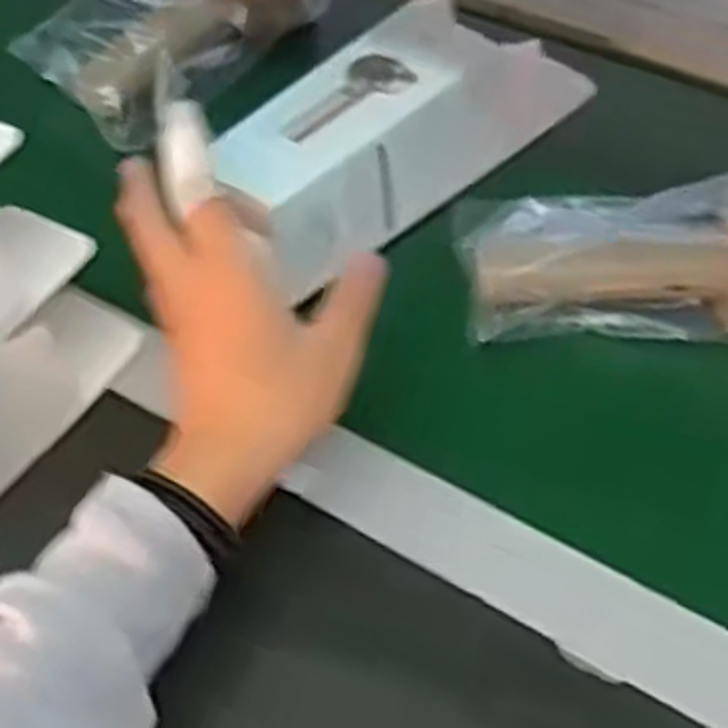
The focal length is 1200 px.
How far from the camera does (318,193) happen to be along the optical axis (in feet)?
1.781

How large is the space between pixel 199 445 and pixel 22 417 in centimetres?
9.7

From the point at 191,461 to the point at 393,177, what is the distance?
20.2 cm

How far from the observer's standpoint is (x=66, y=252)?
0.496 m

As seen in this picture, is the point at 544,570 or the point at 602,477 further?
the point at 602,477

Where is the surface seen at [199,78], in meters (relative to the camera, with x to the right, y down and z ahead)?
(-0.090, -0.157, 0.656)

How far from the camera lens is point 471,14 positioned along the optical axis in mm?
721

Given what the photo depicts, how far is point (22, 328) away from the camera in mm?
479

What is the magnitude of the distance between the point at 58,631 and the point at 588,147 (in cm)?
58.0

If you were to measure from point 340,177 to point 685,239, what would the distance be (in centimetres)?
15.2

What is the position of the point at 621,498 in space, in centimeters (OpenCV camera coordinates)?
(12.9, 6.8, 61.6)

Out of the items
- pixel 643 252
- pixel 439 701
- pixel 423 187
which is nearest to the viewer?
pixel 439 701

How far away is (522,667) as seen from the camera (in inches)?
17.45

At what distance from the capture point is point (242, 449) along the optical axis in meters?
0.444

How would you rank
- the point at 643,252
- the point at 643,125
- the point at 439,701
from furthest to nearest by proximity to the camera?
1. the point at 643,125
2. the point at 643,252
3. the point at 439,701

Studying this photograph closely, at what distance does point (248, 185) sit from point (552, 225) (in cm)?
14.4

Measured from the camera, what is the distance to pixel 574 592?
0.463 m

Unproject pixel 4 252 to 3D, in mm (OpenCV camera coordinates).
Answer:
(-143, -44, 470)

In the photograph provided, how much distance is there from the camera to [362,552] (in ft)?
1.526

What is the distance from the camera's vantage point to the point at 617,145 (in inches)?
32.82

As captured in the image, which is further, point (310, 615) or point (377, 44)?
point (377, 44)

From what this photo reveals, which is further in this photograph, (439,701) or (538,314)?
(538,314)

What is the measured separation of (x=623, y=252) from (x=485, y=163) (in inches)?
4.63
